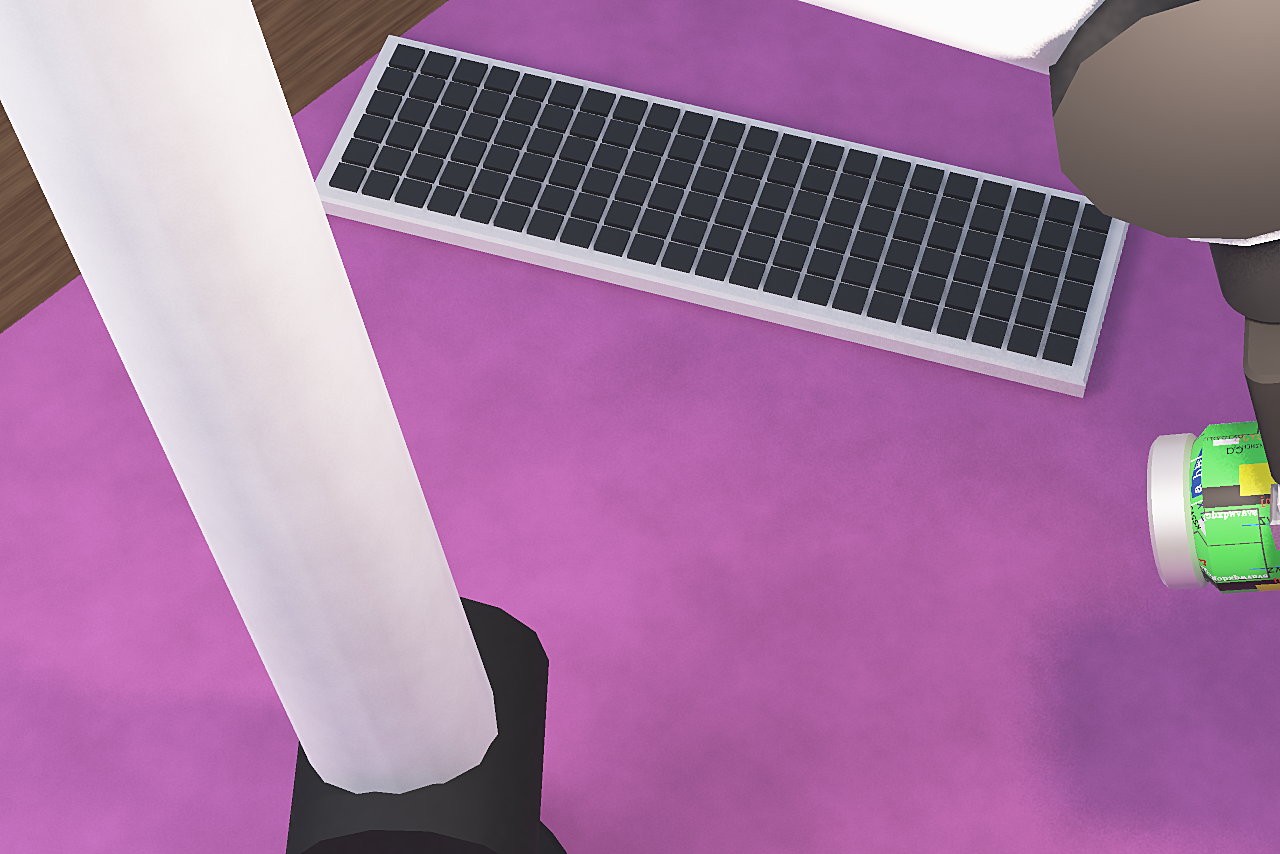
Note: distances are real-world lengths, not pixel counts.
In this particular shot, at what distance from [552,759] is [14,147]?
1336 millimetres

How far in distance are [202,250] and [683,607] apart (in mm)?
595

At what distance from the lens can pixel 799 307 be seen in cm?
149.5

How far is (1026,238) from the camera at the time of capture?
59.90 inches

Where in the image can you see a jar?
[1212, 510]

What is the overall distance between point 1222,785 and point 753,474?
11.19 inches

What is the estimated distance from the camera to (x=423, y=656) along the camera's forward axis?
1.041m

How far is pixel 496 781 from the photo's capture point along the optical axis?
111.4cm

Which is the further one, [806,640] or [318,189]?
[318,189]

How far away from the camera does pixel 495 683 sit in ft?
3.732

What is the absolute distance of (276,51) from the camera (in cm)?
258.2

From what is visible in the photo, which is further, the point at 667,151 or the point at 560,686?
the point at 667,151

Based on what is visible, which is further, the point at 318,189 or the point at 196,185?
the point at 318,189

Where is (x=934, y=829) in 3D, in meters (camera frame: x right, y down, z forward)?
(0.139, 0.190, 1.325)

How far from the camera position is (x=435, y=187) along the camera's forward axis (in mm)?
1543

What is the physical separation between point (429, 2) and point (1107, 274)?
1238 mm

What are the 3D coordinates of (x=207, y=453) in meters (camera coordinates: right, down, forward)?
(-0.141, 0.009, 0.920)

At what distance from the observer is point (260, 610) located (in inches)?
39.49
